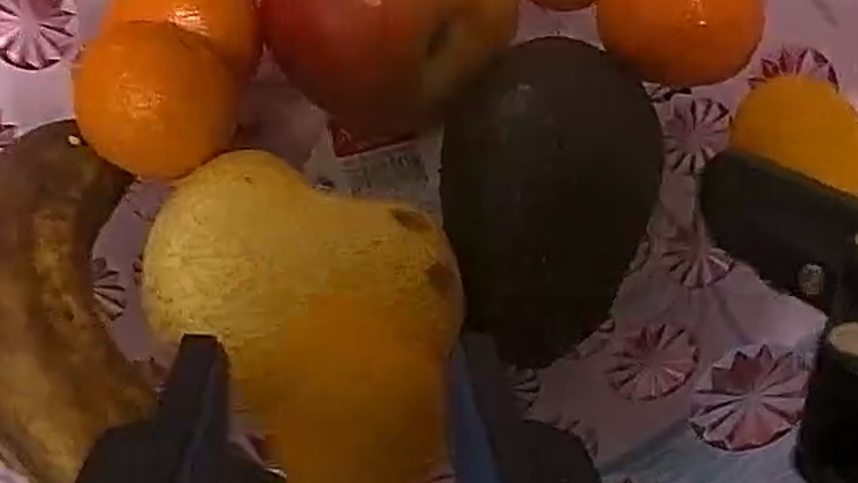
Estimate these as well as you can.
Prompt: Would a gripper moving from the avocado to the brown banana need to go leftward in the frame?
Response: yes

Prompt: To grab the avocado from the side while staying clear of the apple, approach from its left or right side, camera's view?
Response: right

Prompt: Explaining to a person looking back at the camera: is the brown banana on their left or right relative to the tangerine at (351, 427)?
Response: right

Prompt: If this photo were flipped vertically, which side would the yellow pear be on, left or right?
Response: left

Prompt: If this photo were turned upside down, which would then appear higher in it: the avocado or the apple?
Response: the avocado

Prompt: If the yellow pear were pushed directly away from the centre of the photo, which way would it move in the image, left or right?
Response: left

